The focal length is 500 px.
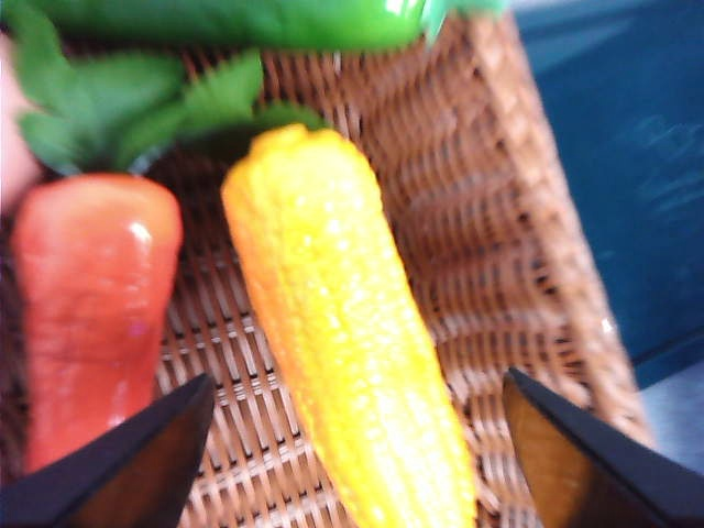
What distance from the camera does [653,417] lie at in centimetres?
21.5

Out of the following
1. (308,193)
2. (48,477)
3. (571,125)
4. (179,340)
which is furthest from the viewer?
(571,125)

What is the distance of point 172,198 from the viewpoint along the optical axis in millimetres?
137

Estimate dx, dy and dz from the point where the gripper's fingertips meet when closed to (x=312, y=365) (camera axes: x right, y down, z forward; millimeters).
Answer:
(-14, -2, 12)

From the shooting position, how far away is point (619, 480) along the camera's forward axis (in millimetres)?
76

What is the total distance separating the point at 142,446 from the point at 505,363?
113 mm

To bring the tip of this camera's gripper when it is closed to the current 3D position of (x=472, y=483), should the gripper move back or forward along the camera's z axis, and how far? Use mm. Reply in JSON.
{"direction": "forward", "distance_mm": 25}

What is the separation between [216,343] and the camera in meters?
0.169

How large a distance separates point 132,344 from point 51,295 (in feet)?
0.076

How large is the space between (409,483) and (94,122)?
13.0 centimetres

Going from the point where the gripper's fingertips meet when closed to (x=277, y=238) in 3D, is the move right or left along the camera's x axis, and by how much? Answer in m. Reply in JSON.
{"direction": "left", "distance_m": 0.023}

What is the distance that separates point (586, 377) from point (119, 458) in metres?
0.120

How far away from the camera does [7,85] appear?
127mm

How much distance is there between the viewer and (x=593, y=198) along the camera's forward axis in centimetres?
21.7

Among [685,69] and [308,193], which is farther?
[685,69]

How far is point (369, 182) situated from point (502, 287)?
5.5 cm

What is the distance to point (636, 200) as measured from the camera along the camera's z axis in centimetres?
22.2

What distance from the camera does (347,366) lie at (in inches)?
5.23

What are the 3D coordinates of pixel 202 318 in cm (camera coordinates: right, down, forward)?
(-5.3, 1.8, 16.9)

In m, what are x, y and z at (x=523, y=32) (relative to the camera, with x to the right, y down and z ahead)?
(0.070, -0.099, 0.215)

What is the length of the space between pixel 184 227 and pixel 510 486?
0.142 m

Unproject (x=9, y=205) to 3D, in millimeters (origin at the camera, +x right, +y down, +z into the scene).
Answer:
(-95, -16, 136)

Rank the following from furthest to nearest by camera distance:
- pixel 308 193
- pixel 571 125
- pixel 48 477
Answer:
1. pixel 571 125
2. pixel 308 193
3. pixel 48 477

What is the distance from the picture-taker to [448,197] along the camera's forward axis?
0.542 ft

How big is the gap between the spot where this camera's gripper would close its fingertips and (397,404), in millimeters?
16

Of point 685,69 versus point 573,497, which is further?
point 685,69

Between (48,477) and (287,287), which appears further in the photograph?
(287,287)
